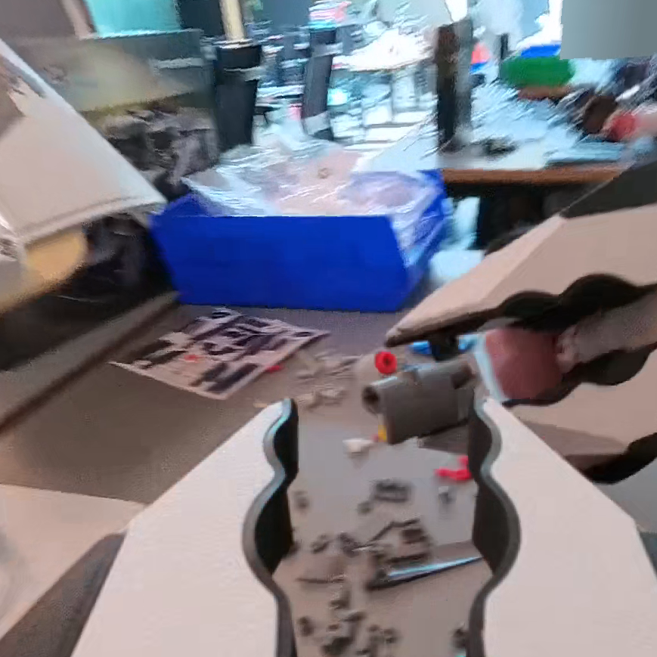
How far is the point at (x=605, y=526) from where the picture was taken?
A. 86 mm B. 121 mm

A

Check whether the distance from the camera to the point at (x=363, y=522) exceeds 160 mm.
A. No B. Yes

B

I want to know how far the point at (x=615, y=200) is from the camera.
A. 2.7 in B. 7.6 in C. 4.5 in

B

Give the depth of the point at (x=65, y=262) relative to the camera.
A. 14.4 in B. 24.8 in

A

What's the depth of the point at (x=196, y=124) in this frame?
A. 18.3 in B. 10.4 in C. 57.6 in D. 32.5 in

D

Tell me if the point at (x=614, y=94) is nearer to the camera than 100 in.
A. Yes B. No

A

